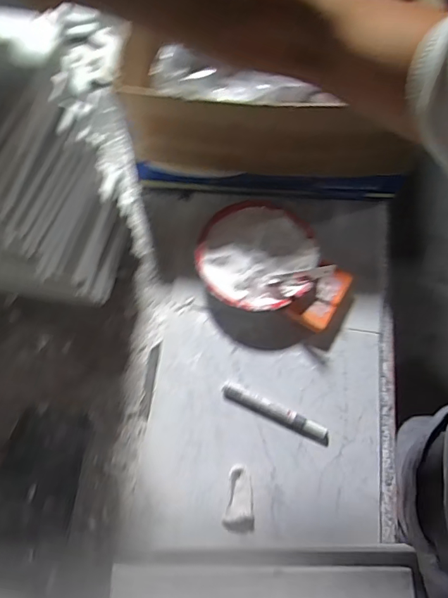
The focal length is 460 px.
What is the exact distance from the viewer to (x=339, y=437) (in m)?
0.60

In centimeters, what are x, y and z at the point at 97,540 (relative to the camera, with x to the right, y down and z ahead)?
(-15.1, 28.9, 54.9)

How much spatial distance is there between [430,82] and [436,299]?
150.0cm

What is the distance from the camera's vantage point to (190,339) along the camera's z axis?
63.5 cm

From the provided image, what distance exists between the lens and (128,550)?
543mm

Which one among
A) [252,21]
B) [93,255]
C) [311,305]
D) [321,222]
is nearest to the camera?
[252,21]

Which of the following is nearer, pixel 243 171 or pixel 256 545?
pixel 256 545

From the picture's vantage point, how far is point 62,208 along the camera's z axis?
1.597ft

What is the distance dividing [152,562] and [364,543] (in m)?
0.25

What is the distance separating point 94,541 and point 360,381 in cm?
39.1

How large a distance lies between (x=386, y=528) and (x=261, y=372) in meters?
0.25

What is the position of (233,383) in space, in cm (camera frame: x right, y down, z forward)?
(1.2, 11.3, 61.4)

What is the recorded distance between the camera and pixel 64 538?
54.8cm

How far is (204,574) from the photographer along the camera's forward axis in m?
0.47

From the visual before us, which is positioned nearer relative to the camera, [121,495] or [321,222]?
[121,495]

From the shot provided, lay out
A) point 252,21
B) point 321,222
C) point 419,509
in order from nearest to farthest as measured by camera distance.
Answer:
point 252,21 → point 419,509 → point 321,222

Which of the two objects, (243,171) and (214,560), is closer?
(214,560)

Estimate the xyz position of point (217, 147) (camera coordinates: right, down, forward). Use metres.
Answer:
(-0.009, -0.200, 0.605)

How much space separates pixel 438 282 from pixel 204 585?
143.5 centimetres

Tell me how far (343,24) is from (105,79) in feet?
2.10

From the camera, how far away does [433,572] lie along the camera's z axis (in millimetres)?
425

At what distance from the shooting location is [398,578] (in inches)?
18.36

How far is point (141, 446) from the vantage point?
23.26 inches
